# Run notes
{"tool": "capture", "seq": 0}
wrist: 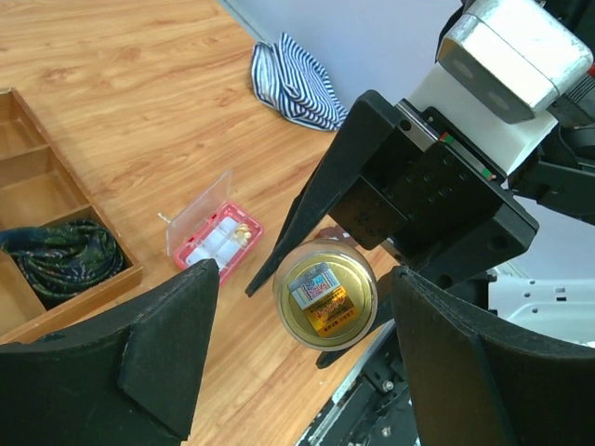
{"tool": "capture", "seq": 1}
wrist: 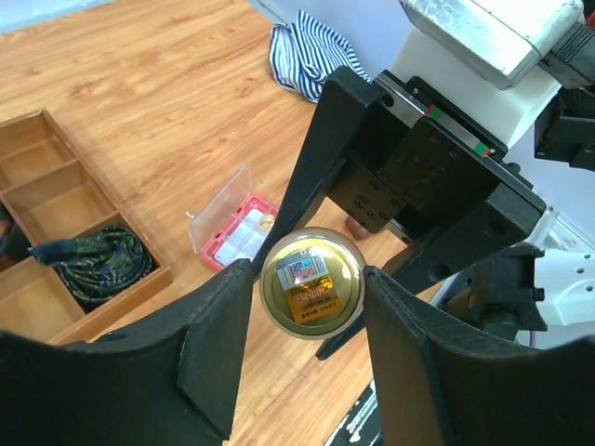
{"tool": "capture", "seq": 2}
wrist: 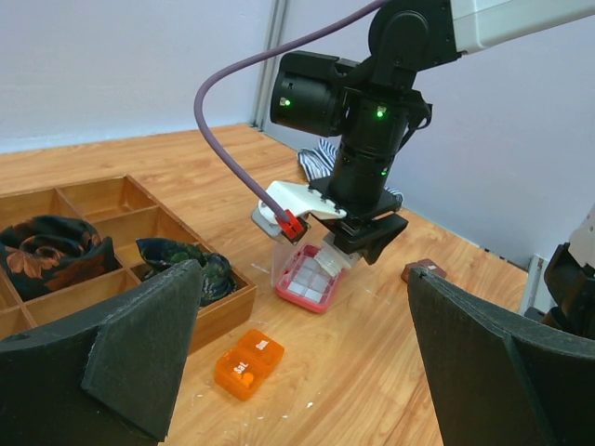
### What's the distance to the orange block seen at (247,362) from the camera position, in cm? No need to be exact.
32 centimeters.

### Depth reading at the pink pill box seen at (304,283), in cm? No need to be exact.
45 centimeters.

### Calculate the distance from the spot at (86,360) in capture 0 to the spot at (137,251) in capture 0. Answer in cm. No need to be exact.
39 centimeters.

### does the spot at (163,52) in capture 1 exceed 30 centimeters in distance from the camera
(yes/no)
Yes.

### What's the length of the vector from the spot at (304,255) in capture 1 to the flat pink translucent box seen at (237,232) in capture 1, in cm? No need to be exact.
34 centimeters.

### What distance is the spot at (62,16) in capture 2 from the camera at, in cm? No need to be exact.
53 centimeters.

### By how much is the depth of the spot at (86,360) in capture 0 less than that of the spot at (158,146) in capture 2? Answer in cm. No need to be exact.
63 centimeters.

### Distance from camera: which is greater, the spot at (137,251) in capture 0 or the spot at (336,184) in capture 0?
The spot at (137,251) in capture 0.

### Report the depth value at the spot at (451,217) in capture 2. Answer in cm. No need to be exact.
78 centimeters.

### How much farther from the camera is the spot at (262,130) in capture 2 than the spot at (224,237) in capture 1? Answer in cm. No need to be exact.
54 centimeters.

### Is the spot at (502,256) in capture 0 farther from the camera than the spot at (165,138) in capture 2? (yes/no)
No.

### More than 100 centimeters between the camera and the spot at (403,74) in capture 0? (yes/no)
No.

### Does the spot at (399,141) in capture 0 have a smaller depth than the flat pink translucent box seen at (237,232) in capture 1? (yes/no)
Yes.

